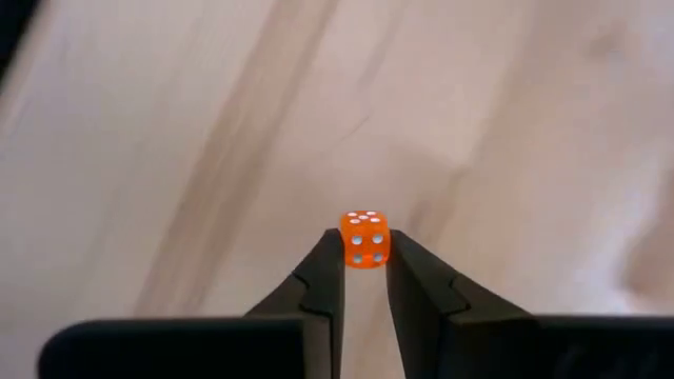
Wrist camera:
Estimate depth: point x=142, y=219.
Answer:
Estimated at 5 inches.
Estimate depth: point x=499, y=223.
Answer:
Estimated at 7 inches.
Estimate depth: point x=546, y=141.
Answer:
Estimated at 7 inches.
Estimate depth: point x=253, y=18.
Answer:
Estimated at 5 inches.
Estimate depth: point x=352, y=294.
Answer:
Estimated at 6 inches.
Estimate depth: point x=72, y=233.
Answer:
Estimated at 5 inches.
